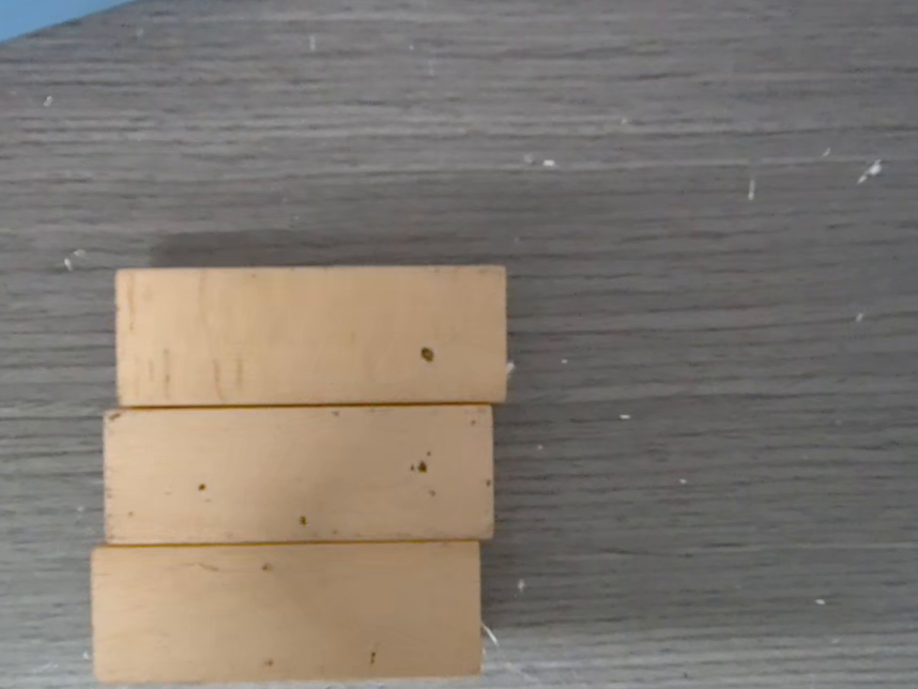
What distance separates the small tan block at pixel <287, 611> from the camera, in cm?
13.7 centimeters
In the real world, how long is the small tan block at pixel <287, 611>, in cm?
7.3 centimeters
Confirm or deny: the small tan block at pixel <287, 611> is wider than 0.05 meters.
no
